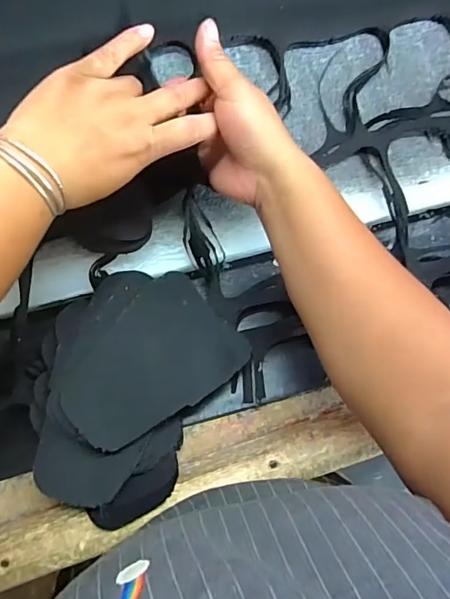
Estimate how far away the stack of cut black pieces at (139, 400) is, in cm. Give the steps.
Opposite edges: (185, 274), (54, 498)
True size ~ 22.3 cm
Size in the image = sqrt((185 - 54)**2 + (498 - 274)**2) = 259 px
Focal length ~ 460 px
Depth = focal length * true size / size in the image = 460 * 22.3 / 259 = 39.6 cm
